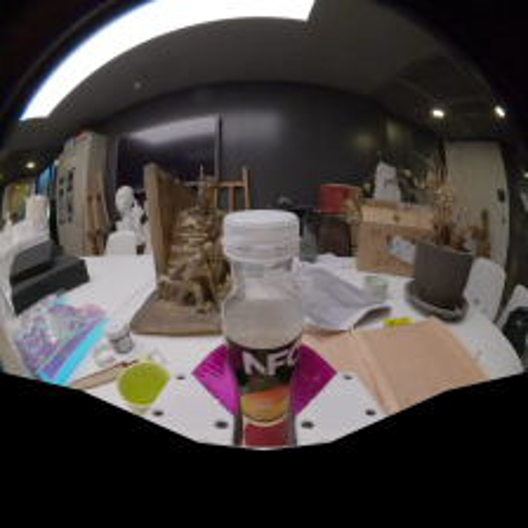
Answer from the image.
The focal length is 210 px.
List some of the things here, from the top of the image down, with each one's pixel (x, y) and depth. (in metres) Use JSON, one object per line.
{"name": "red box", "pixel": [331, 199], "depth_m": 2.014}
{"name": "white plaster bust", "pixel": [130, 213], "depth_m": 2.064}
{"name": "cardboard box", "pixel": [380, 227], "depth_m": 0.729}
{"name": "bronze sculpture", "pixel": [192, 267], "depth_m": 0.442}
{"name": "small white jar", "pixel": [378, 286], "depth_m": 0.550}
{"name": "small white jar", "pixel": [116, 331], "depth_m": 0.311}
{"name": "brown wooden board", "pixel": [401, 366], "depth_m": 0.292}
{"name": "green cup", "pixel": [140, 385], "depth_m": 0.204}

